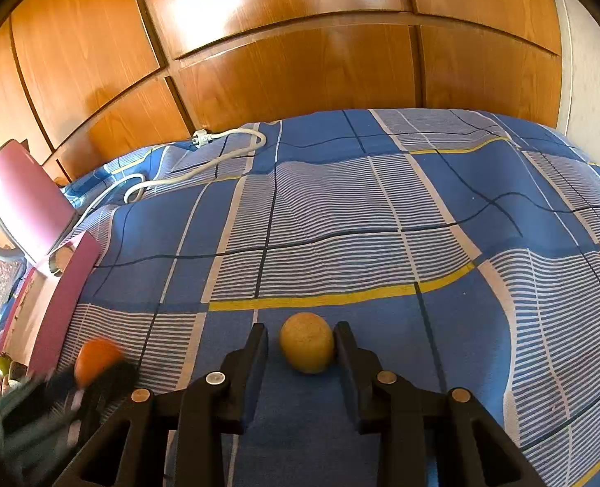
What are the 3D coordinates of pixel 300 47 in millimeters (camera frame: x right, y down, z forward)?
(0, -289, 289)

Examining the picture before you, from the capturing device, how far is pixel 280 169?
24.2cm

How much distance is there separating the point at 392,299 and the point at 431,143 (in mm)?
203

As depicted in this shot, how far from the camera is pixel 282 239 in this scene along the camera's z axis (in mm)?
176

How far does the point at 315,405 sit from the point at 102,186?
1.817 ft

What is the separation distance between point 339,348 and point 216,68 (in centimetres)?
40.7

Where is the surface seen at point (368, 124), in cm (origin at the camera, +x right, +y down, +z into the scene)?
(8.5, -15.0, 28.5)

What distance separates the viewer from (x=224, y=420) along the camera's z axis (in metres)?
0.058

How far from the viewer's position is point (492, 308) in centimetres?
8.8

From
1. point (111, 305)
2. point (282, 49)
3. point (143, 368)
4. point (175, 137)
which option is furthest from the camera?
point (175, 137)

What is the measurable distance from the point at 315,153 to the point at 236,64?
0.219 metres

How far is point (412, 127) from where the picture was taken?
26.8cm

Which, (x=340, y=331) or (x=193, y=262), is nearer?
(x=340, y=331)

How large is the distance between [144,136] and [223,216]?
33.1cm

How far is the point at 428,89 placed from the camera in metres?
0.316

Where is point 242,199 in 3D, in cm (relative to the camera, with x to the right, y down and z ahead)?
(-5.1, -3.9, 21.9)

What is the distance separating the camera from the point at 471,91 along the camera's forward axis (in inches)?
11.84

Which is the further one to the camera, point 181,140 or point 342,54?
point 181,140

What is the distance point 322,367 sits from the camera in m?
0.101

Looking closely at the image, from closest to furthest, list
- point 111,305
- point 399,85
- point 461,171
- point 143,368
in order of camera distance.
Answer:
point 143,368, point 111,305, point 461,171, point 399,85

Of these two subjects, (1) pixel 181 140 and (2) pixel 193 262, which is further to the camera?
(1) pixel 181 140

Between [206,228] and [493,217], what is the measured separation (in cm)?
21.7

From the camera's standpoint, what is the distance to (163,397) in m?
0.064
